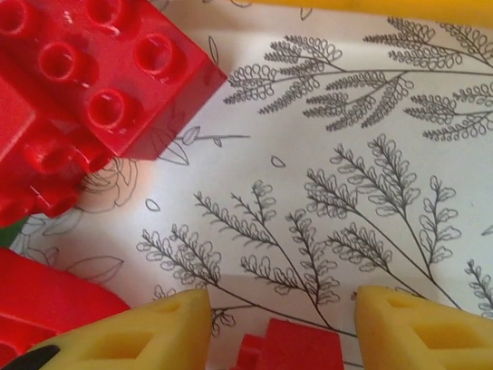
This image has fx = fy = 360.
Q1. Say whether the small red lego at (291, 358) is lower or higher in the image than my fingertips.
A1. lower

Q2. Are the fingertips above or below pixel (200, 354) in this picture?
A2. above

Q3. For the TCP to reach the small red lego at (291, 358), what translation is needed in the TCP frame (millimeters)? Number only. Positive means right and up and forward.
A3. (1, -1, -15)

